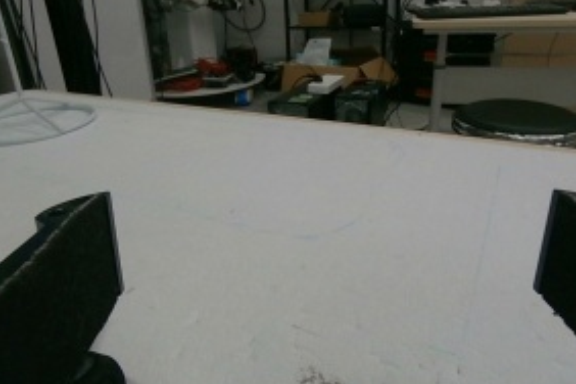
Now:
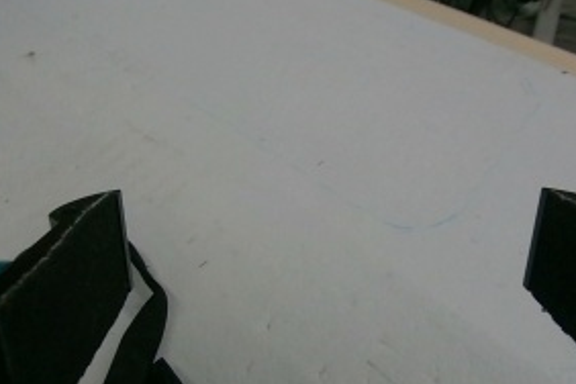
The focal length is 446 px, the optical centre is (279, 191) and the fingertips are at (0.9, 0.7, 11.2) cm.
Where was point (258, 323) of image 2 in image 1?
[186, 320]
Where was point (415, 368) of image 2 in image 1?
[337, 322]
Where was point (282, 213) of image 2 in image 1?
[202, 246]
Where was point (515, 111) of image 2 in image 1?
[387, 159]
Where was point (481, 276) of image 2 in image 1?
[381, 254]
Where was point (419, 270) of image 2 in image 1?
[328, 259]
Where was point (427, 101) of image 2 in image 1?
[316, 163]
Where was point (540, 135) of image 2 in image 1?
[410, 169]
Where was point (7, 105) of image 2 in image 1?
out of view
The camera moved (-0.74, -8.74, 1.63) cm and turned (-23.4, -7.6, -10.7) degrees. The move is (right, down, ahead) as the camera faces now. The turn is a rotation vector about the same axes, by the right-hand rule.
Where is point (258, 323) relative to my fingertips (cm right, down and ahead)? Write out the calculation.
Match in image 1: (186, 320)
Lens distortion: small
Corrected for the turn = (186, 320) rotated by (23.4, 7.6, 10.7) degrees = (244, 121)
Parallax in y = 121 - 323 = -202 px
Pixels from centre = 121 - 191 = -70 px
Depth = (focal length * move down - pixels from centre * move ahead) / parallax = (446 * (-8.74) - (-70) * 1.63) / (-202) = (-3898.04 - (-114.1)) / (-202) = -3783.94 / (-202) = 18.7 cm
Right of the camera = (x - centre x) * depth / focal length = (258 - 279) * 18.7 / 446 = -0.9 cm
Down from the camera = (y - centre y) * depth / focal length = (323 - 191) * 18.7 / 446 = 5.5 cm
Offset = (right, down, depth) - fingertips = (-0.9, 5.5, 18.7) - (0.9, 0.7, 11.2) = (-1.8, 4.8, 7.5) cm
Between the fingers? no
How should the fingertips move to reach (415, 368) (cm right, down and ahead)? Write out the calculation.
Match in image 1: (337, 322)
Lens distortion: small
Corrected for the turn = (337, 322) rotated by (23.4, 7.6, 10.7) degrees = (387, 152)
Parallax in y = 152 - 368 = -216 px
Pixels from centre = 152 - 191 = -39 px
Depth = (focal length * move down - pixels from centre * move ahead) / parallax = (446 * (-8.74) - (-39) * 1.63) / (-216) = (-3898.04 - (-63.57)) / (-216) = -3834.47 / (-216) = 17.8 cm
Right of the camera = (x - centre x) * depth / focal length = (415 - 279) * 17.8 / 446 = 5.4 cm
Down from the camera = (y - centre y) * depth / focal length = (368 - 191) * 17.8 / 446 = 7.1 cm
Offset = (right, down, depth) - fingertips = (5.4, 7.1, 17.8) - (0.9, 0.7, 11.2) = (4.5, 6.4, 6.6) cm
Between the fingers? no
